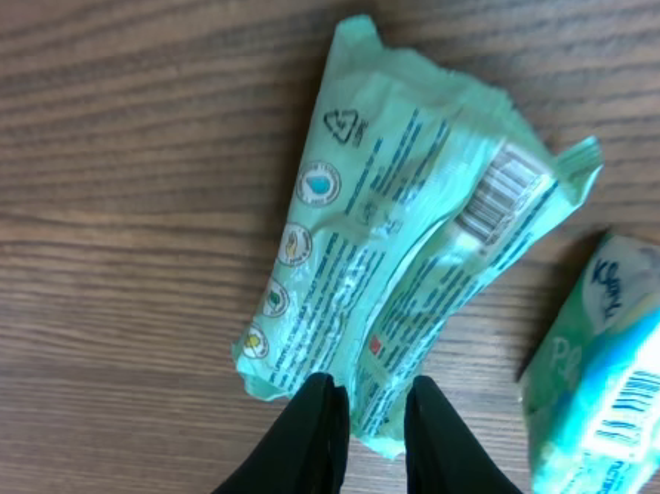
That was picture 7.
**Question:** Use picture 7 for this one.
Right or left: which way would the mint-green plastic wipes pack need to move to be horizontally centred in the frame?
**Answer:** left

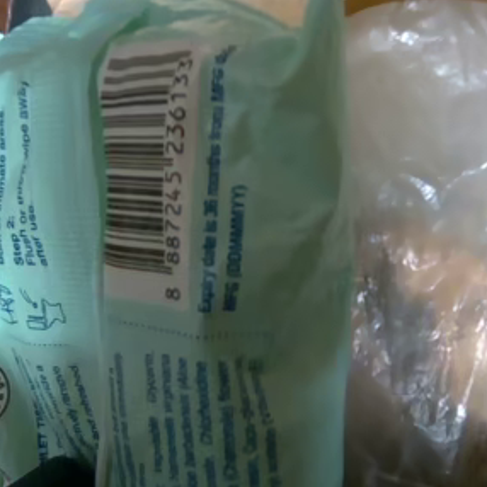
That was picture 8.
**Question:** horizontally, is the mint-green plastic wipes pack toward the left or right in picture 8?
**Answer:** left

